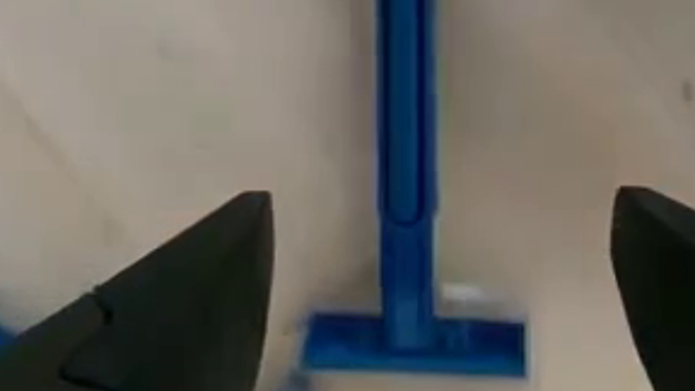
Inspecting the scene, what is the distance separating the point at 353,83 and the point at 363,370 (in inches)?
2.10

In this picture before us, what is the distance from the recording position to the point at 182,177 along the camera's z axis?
158 mm

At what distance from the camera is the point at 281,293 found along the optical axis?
158mm

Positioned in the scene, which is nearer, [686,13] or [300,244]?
[686,13]

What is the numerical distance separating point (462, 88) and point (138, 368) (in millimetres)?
92

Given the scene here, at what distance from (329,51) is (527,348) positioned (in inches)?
2.61

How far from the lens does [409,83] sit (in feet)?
0.454

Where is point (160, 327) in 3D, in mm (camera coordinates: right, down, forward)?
(-16, 11, 71)

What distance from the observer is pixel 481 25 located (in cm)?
14.0

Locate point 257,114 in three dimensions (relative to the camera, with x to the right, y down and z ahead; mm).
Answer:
(-17, -16, 152)

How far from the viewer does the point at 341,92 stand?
0.148m

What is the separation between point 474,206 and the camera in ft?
0.481

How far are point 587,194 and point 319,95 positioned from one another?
0.053m

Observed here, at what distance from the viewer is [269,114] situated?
151 millimetres

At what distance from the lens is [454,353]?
147mm

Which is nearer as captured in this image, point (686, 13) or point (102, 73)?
point (686, 13)

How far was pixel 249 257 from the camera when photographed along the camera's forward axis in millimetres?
94

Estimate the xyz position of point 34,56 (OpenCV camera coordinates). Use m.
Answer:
(-0.063, -0.028, 0.160)

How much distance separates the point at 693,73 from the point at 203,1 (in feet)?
0.300
